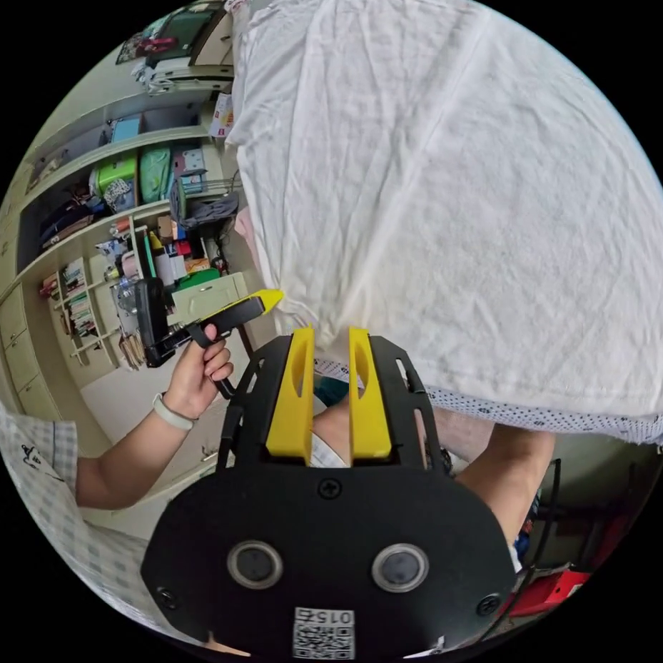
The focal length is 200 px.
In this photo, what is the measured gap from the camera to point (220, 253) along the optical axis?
6.016 feet

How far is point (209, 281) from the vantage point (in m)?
1.517

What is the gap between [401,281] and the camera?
0.520ft

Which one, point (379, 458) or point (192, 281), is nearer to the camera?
point (379, 458)

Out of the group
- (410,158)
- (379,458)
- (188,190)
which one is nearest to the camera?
(379,458)

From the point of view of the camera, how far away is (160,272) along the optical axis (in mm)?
1337

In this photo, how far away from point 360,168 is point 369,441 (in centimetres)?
18.8

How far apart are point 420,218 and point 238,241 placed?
1785 mm

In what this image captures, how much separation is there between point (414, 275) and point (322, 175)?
0.129 m

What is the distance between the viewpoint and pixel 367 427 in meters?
0.066

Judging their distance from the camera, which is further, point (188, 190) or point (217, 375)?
point (188, 190)

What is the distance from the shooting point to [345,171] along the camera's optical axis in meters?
0.145

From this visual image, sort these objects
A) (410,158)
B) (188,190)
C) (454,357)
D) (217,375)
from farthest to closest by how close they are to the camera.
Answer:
(188,190), (217,375), (454,357), (410,158)

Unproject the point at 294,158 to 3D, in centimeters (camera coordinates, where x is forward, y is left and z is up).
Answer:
(17.1, 4.1, 18.7)

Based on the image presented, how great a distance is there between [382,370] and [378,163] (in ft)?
0.502

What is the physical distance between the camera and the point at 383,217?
5.63 inches

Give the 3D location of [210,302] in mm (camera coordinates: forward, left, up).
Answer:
(1549, 1039, 246)

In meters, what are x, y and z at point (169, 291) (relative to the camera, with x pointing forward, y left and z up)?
(1.420, 1.413, 0.352)

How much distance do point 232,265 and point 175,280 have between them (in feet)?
1.848

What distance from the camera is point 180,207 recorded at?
0.881 metres

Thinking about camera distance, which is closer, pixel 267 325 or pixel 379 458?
pixel 379 458

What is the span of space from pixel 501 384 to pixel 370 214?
0.176m

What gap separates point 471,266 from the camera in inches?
4.58
